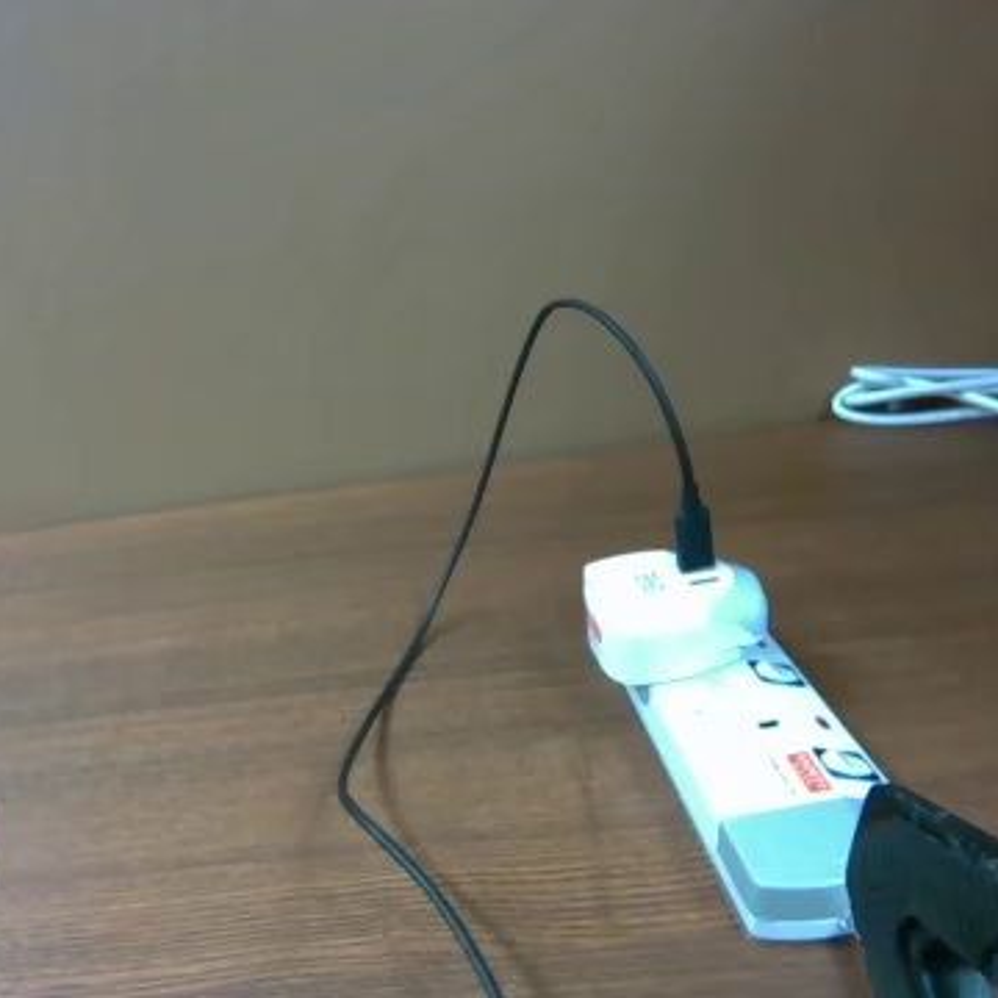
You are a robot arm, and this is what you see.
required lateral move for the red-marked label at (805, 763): right
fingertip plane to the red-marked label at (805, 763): 6.7 in
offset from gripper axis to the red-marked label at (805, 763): right by 5.2 in / down by 5.5 in
